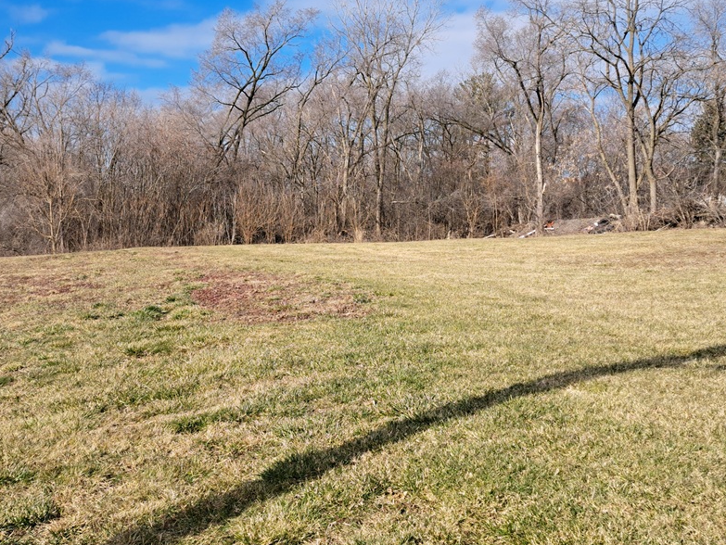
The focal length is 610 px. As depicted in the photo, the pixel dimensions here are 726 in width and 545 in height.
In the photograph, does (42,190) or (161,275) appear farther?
(42,190)

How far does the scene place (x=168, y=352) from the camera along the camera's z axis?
7.30m

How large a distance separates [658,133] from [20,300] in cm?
3610

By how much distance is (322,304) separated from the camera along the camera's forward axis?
1023 centimetres

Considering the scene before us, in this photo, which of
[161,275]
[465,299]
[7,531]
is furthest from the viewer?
[161,275]

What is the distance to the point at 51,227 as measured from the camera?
2339cm

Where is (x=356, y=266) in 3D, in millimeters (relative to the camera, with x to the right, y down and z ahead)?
(-242, -205, 15909)

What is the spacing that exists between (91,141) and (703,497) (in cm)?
2944

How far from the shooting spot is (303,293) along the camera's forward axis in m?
11.2

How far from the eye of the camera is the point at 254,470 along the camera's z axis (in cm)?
412

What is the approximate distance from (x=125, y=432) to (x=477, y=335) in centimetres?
457

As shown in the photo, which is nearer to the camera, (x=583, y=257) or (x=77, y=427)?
(x=77, y=427)

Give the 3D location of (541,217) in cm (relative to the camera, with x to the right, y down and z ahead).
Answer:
(917, -305, 3366)

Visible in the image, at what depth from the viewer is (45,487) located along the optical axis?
3.85 m

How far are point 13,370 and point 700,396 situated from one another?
264 inches

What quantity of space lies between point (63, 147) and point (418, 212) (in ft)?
65.9

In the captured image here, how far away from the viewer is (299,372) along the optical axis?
251 inches

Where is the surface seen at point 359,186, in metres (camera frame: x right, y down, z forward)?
(-0.35, -5.04, 35.32)

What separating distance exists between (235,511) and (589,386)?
3.57m

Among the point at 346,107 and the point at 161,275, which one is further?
the point at 346,107

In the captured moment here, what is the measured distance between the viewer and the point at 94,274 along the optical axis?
1419 cm

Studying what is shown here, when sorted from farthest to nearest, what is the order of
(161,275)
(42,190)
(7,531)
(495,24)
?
(495,24) > (42,190) > (161,275) > (7,531)

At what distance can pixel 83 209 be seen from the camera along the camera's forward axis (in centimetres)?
2481
